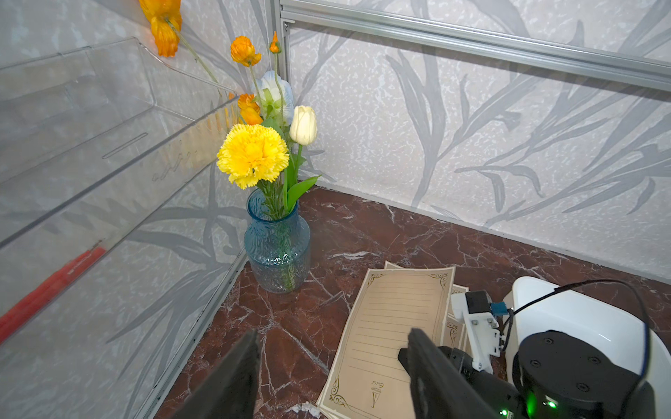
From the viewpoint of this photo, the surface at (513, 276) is 21.7in away.
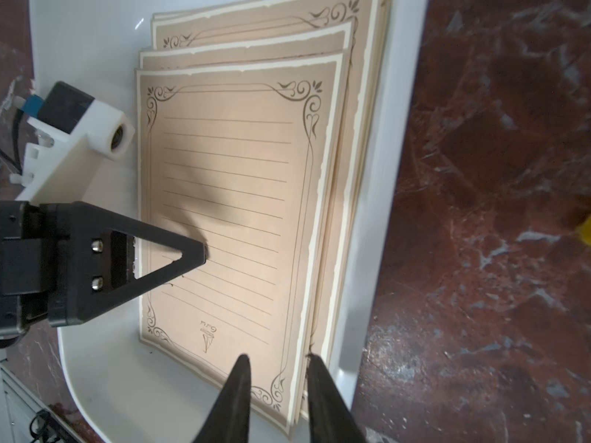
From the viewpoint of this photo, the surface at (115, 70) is 7.9in away.
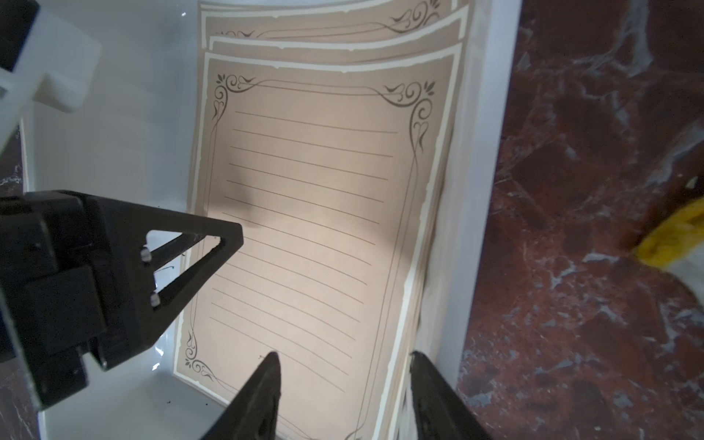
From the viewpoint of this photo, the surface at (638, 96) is 4.8in away.
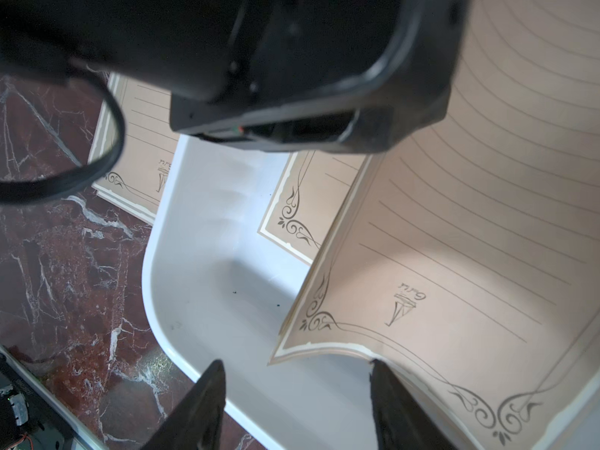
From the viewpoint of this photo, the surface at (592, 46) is 5.6in away.
